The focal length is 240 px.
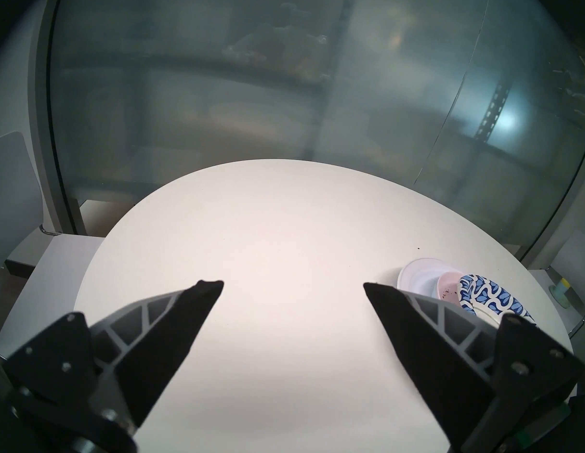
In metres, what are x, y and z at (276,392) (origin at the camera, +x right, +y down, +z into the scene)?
(-0.015, 0.152, 0.201)

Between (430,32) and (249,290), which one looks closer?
(249,290)

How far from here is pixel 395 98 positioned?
0.727 m

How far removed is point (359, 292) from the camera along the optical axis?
1.083 ft

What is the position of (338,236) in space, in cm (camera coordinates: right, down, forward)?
(8.6, 1.9, 43.0)

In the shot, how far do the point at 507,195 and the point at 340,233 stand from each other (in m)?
1.208

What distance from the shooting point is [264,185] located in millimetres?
529

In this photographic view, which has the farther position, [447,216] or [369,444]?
[447,216]

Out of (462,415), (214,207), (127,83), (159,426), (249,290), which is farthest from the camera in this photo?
(127,83)

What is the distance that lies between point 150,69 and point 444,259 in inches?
35.29

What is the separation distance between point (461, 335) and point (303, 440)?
18.5 cm

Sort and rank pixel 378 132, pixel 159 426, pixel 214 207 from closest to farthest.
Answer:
pixel 159 426
pixel 214 207
pixel 378 132

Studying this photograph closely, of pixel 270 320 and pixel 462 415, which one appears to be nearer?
pixel 462 415

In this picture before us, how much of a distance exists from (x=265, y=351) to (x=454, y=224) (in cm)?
61.8

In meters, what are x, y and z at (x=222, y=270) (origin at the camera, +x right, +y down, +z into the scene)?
(-0.092, 0.058, 0.307)

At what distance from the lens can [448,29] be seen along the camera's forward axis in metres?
0.589

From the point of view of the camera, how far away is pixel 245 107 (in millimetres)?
697

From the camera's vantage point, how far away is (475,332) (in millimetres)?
63

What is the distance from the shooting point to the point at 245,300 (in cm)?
27.8

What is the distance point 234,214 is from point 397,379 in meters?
0.339

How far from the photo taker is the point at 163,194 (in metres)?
0.413

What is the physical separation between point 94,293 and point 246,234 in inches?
8.60

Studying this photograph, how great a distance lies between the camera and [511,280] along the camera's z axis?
0.443m
